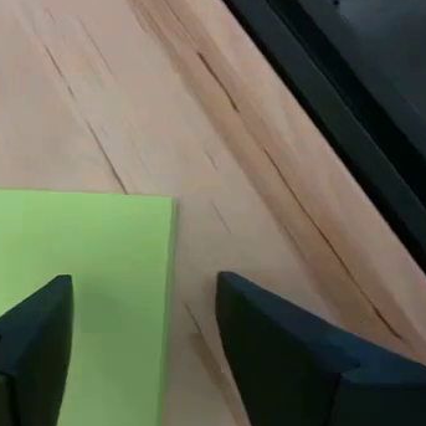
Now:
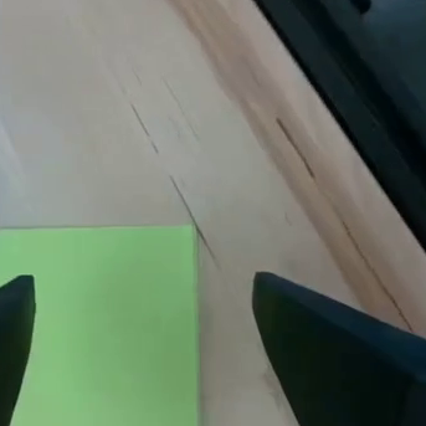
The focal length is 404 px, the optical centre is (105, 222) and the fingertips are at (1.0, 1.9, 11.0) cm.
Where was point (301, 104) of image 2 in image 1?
[221, 34]
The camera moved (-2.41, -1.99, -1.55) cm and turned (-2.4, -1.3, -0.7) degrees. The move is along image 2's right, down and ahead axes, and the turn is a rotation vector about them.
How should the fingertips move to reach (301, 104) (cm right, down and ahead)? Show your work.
In image 1: (221, 34)
Lens distortion: small
Corrected for the turn = (221, 34) rotated by (2.4, 1.3, 0.7) degrees = (236, 13)
Parallax in y = 13 - 104 = -91 px
Pixels from centre = 13 - 222 = -209 px
Depth = (focal length * move down - pixels from centre * move ahead) / parallax = (404 * (-1.99) - (-209) * (-1.55)) / (-91) = (-803.96 - 323.95) / (-91) = -1127.91 / (-91) = 12.4 cm
Right of the camera = (x - centre x) * depth / focal length = (301 - 105) * 12.4 / 404 = 6.0 cm
Down from the camera = (y - centre y) * depth / focal length = (104 - 222) * 12.4 / 404 = -3.6 cm
Offset = (right, down, depth) - fingertips = (6.0, -3.6, 12.4) - (1.0, 1.9, 11.0) = (5.0, -5.5, 1.4) cm
Between the fingers? no
